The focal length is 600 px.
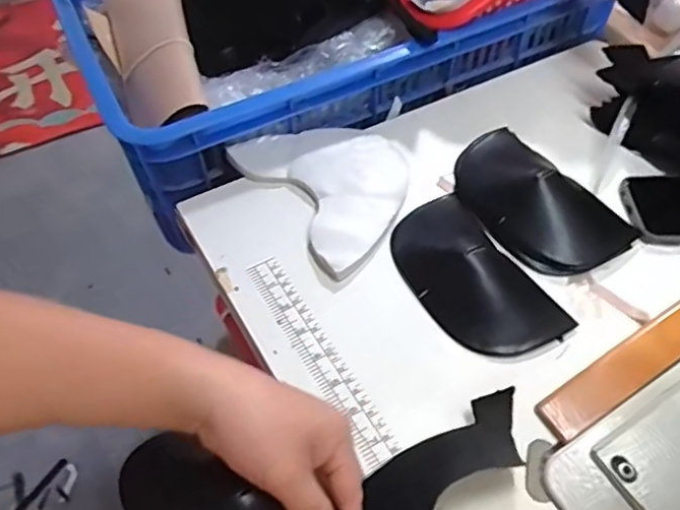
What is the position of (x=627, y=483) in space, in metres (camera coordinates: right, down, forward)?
(0.184, 0.146, 0.375)

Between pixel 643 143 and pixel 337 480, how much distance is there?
0.44 meters

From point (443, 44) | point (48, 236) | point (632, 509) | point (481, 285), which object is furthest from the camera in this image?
point (48, 236)

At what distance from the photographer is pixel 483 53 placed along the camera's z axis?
2.148ft

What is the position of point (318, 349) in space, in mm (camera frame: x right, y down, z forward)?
(-16, 72, 455)

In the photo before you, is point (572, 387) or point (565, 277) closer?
point (572, 387)

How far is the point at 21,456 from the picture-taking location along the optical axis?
3.637 ft

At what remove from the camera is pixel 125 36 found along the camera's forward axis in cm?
67.1

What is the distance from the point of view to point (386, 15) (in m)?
0.62

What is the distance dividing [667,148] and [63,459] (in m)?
1.09

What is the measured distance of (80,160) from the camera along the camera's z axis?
1674 mm

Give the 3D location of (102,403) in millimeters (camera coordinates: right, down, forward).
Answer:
(-131, 83, 340)

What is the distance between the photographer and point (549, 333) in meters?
0.45

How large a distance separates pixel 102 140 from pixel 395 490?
5.125 feet

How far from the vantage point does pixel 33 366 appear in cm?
33.4

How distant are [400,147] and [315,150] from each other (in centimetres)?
8.4

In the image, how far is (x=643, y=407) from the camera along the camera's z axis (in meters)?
0.40

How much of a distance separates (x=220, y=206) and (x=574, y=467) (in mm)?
354

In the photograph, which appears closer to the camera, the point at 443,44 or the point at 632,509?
the point at 632,509

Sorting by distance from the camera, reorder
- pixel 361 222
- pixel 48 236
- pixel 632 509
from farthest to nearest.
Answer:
pixel 48 236 → pixel 361 222 → pixel 632 509

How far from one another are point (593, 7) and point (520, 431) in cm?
50.9

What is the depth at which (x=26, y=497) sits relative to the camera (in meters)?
1.09

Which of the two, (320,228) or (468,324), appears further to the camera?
(320,228)
